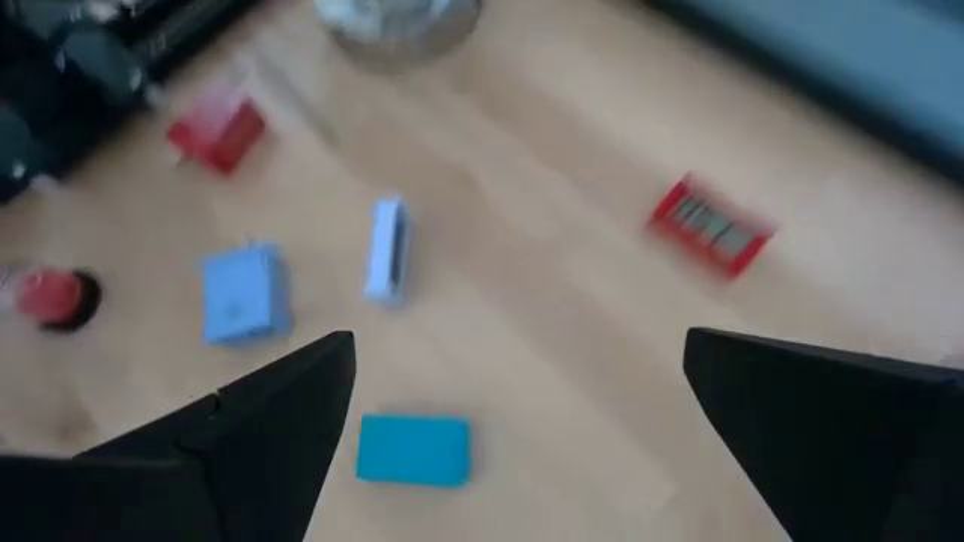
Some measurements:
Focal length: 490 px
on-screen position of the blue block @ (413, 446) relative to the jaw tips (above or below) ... below
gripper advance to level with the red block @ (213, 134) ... 0.263 m
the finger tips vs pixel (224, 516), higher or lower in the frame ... higher
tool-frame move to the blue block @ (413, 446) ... left: 0.048 m / down: 0.132 m / forward: 0.123 m
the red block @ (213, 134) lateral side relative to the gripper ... left
